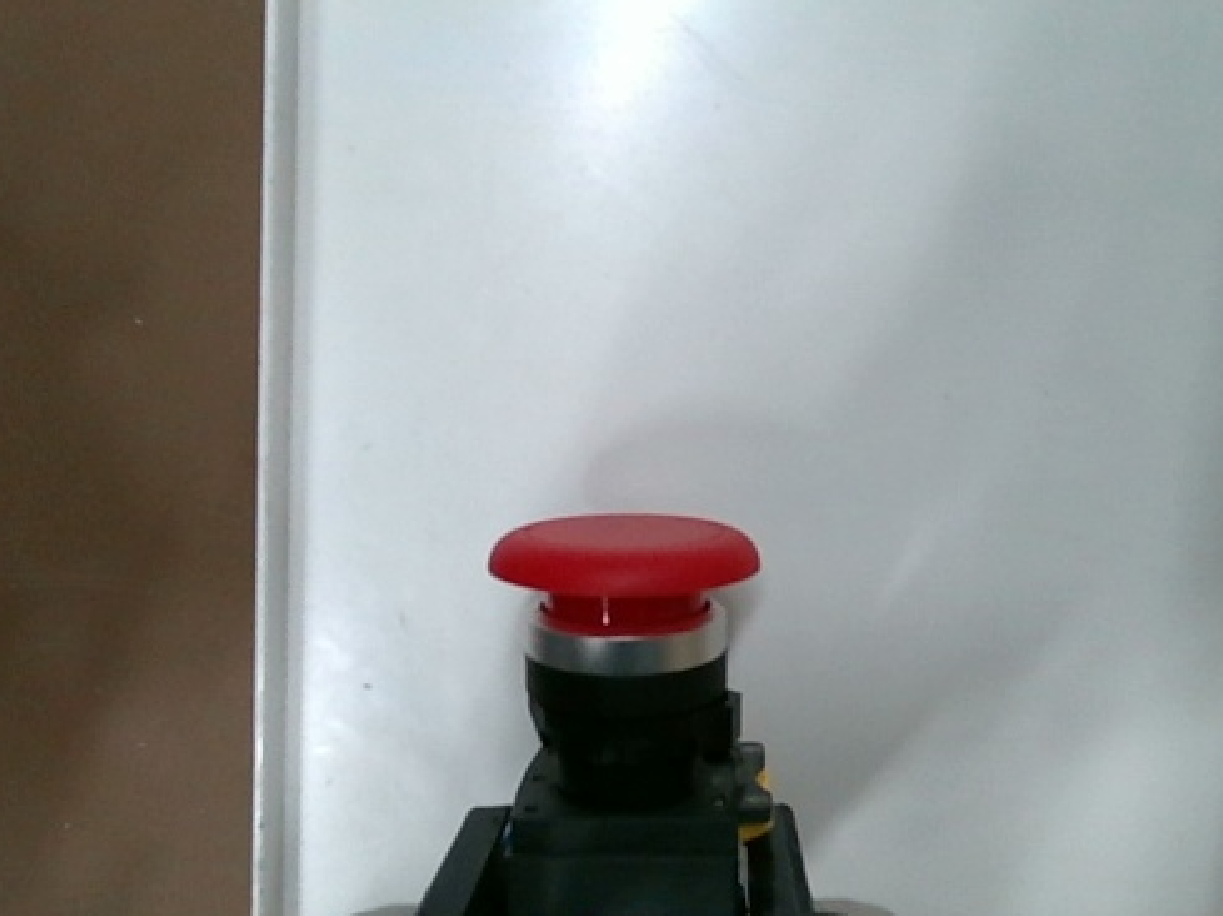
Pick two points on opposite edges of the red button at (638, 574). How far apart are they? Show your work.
True size ≈ 3.7 cm
Endpoints: (493, 574), (751, 574)
Size in the image = 751 - 493 = 258 px
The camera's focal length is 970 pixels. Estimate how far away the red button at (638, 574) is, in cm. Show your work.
Distance = focal length · true size / size in the image = 970 · 3.7 / 258 = 13.9 cm
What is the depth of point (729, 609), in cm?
17.7
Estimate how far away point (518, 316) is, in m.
0.170
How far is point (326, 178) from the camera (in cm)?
16.8
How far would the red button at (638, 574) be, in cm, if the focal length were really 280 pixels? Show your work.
Distance = focal length · true size / size in the image = 280 · 3.7 / 258 = 4.0 cm
